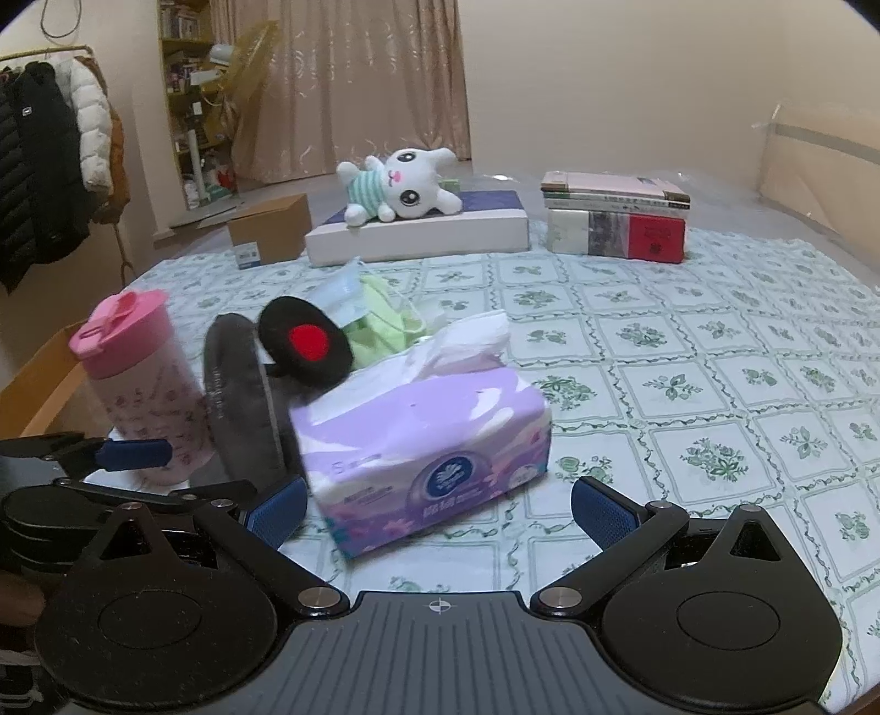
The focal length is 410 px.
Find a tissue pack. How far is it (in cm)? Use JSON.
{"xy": [424, 434], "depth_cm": 20.6}
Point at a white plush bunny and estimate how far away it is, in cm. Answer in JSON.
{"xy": [401, 187], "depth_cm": 58.6}
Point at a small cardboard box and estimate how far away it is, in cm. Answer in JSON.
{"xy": [269, 225], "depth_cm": 67.3}
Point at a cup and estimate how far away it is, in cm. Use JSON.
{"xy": [138, 385], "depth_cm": 23.9}
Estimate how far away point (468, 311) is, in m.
0.462
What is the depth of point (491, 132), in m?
1.261
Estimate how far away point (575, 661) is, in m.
0.041
